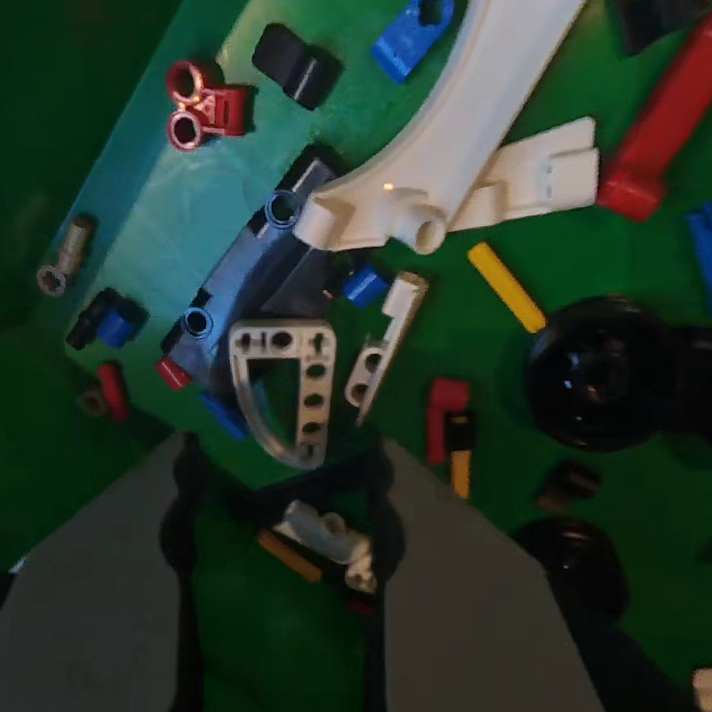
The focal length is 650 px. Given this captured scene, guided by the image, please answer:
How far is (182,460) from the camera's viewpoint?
0.386 feet

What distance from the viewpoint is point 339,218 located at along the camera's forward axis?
136mm

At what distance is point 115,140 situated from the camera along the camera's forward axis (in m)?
0.149

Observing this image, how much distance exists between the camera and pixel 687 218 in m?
0.144
